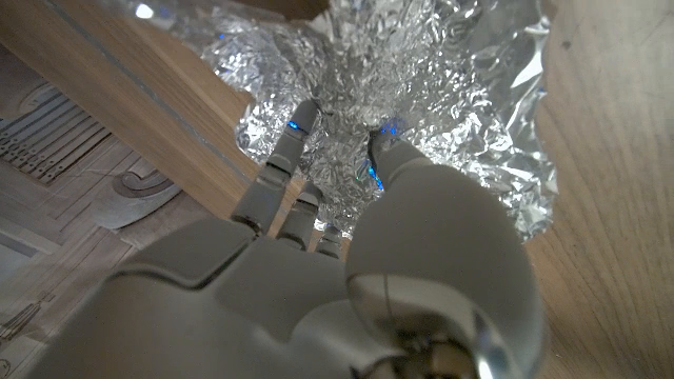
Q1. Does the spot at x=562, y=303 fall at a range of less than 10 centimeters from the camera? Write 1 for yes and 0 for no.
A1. 0

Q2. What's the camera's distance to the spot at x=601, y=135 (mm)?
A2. 113 millimeters

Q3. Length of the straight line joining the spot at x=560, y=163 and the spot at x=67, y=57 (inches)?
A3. 20.7 inches

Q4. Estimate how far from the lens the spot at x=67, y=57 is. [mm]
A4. 302 millimeters

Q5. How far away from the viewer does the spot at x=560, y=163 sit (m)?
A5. 0.130 meters

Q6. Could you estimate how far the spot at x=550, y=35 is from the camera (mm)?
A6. 96 millimeters

